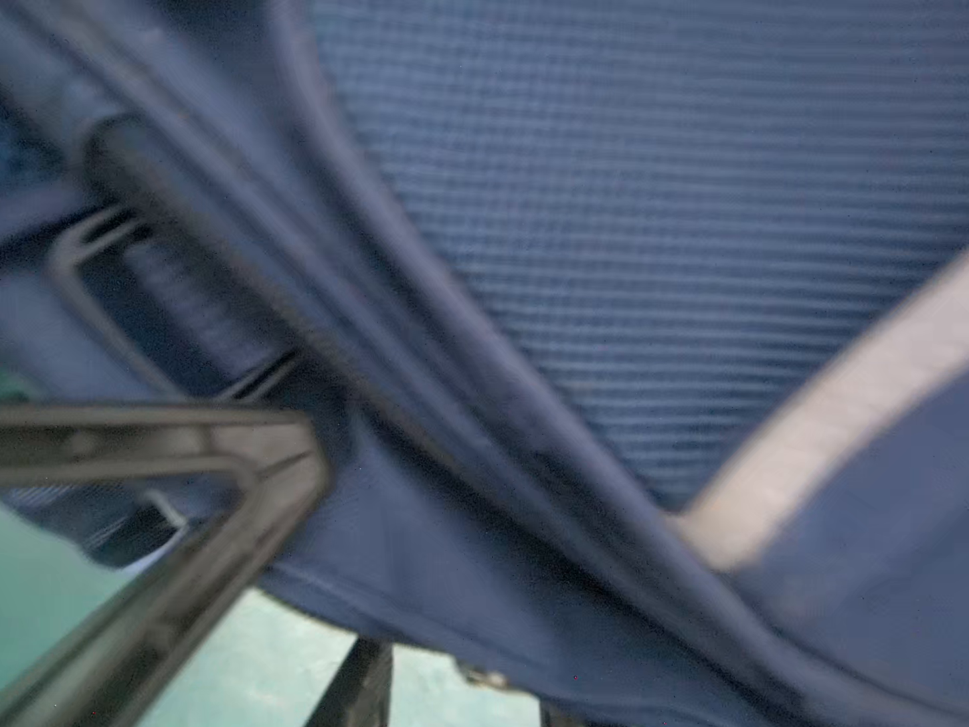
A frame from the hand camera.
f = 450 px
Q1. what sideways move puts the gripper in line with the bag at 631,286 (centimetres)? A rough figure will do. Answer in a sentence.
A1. To be in line with the bag at 631,286, the fingertips should slide 2 centimetres to the right.

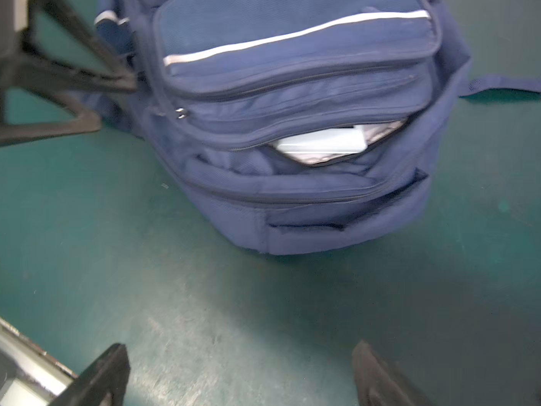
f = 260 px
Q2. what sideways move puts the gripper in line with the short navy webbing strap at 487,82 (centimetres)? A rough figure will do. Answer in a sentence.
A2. To be in line with the short navy webbing strap at 487,82, the fingertips should slide 32 centimetres to the right.

